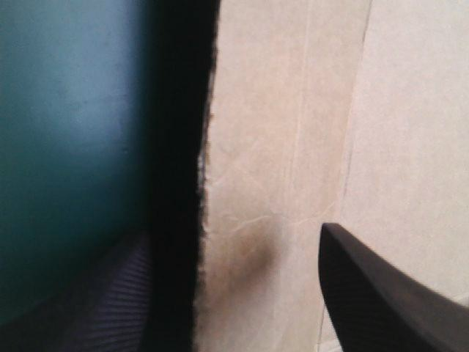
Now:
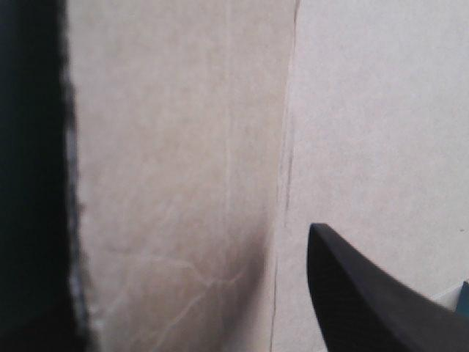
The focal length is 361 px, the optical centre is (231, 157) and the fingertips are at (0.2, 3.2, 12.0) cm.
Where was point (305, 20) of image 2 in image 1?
[370, 40]
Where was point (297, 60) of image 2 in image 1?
[362, 71]
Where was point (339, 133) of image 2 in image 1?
[388, 137]
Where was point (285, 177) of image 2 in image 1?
[346, 168]
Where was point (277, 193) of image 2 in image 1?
[338, 179]
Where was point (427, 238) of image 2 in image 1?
[450, 242]
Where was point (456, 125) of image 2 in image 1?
out of view
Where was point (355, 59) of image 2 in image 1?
[403, 76]
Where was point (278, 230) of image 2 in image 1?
[336, 212]
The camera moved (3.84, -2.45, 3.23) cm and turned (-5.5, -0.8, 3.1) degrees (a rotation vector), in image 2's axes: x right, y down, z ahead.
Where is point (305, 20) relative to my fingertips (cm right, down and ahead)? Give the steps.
Same point in image 1: (370, 40)
Lens distortion: small
With the camera's turn undone = (370, 40) rotated by (5.5, 0.8, -3.1) degrees = (373, -8)
Disparity in x = 373 - 305 = 68 px
Pixels from centre = 373 - 231 = 142 px
Depth = (focal length · move right - pixels from centre · move ahead) / disparity = (361 · 3.84 - 142 · 3.23) / 68 = (1386.24 - 458.66) / 68 = 927.58 / 68 = 13.6 cm
Right of the camera = (x - centre x) · depth / focal length = (305 - 231) · 13.6 / 361 = 2.8 cm
Down from the camera = (y - centre y) · depth / focal length = (20 - 157) · 13.6 / 361 = -5.2 cm
Offset = (right, down, depth) - fingertips = (2.8, -5.2, 13.6) - (0.2, 3.2, 12.0) = (2.6, -8.4, 1.6) cm
Would the fingertips close on that exact spot? no
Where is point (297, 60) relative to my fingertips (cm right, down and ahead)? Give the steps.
Same point in image 1: (362, 71)
Lens distortion: small
With the camera's turn undone = (362, 71) rotated by (5.5, 0.8, -3.1) degrees = (366, 25)
Disparity in x = 366 - 297 = 69 px
Pixels from centre = 366 - 231 = 135 px
Depth = (focal length · move right - pixels from centre · move ahead) / disparity = (361 · 3.84 - 135 · 3.23) / 69 = (1386.24 - 436.05) / 69 = 950.19 / 69 = 13.8 cm
Right of the camera = (x - centre x) · depth / focal length = (297 - 231) · 13.8 / 361 = 2.5 cm
Down from the camera = (y - centre y) · depth / focal length = (60 - 157) · 13.8 / 361 = -3.7 cm
Offset = (right, down, depth) - fingertips = (2.5, -3.7, 13.8) - (0.2, 3.2, 12.0) = (2.3, -6.9, 1.8) cm
Would the fingertips close on that exact spot? no
